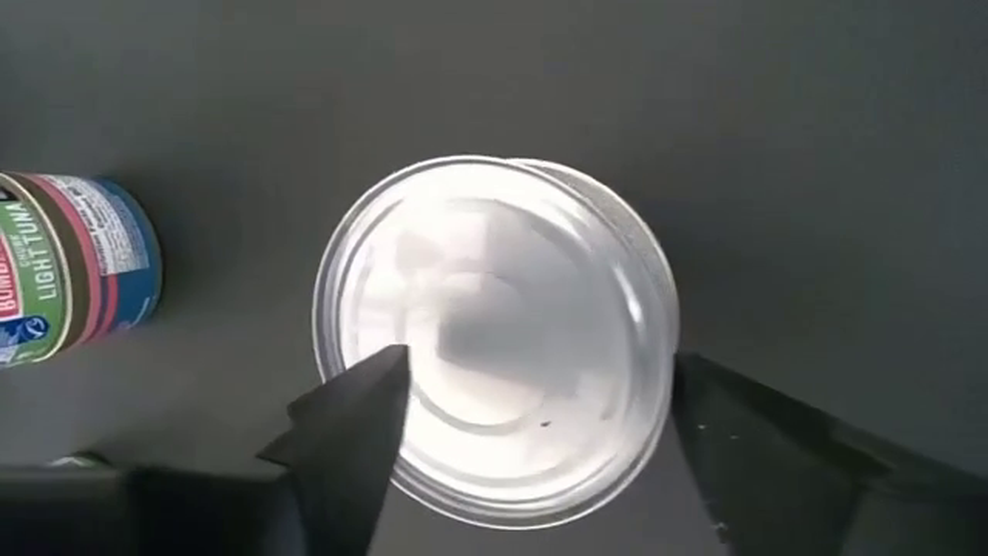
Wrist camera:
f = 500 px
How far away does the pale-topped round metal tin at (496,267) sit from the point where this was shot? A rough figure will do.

The camera is 0.11 metres from the pale-topped round metal tin at (496,267).

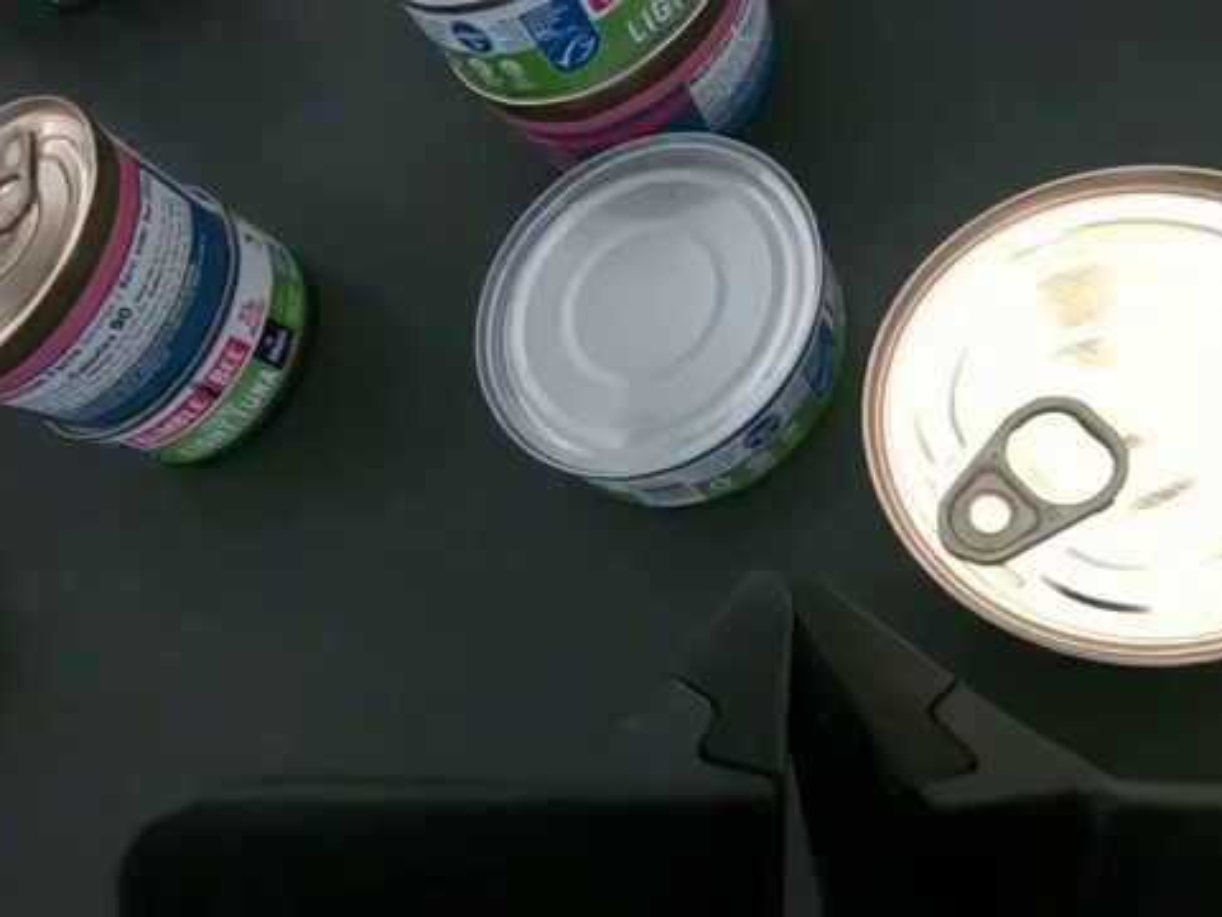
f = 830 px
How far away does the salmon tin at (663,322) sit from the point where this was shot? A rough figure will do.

The camera is 0.18 metres from the salmon tin at (663,322).

